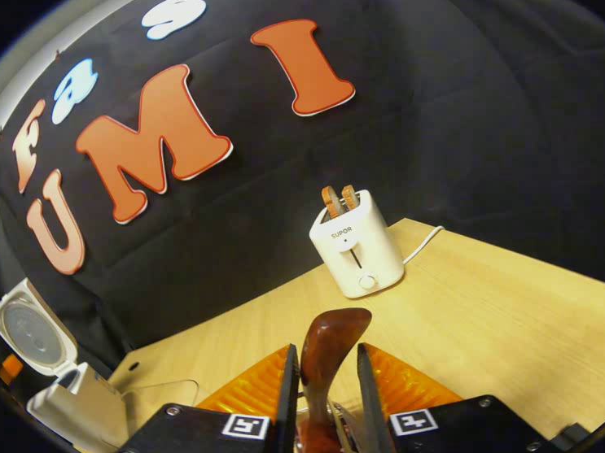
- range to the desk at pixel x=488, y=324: 26.9 centimeters.
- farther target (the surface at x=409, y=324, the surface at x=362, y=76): The surface at x=362, y=76.
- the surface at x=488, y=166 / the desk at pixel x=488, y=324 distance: 48.1 centimeters.
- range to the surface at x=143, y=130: 50.7 centimeters.
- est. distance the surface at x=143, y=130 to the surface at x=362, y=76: 54.2 centimeters.
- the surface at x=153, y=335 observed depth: 72.9 centimeters.
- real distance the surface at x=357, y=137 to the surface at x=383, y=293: 40.4 centimeters.
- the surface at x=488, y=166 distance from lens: 53.4 centimeters.
